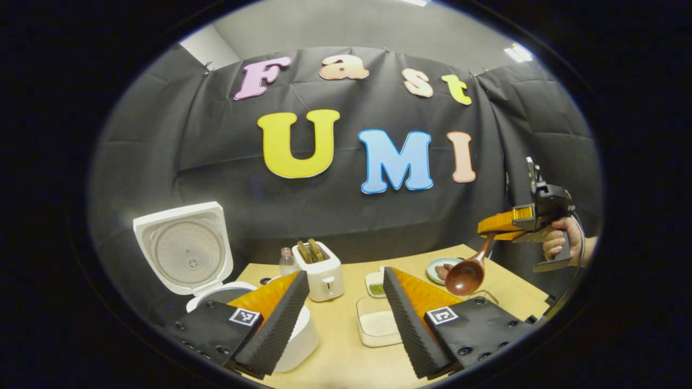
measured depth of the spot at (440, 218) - 82.7 cm
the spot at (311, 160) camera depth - 70.8 cm
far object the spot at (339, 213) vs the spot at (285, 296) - The spot at (339, 213)
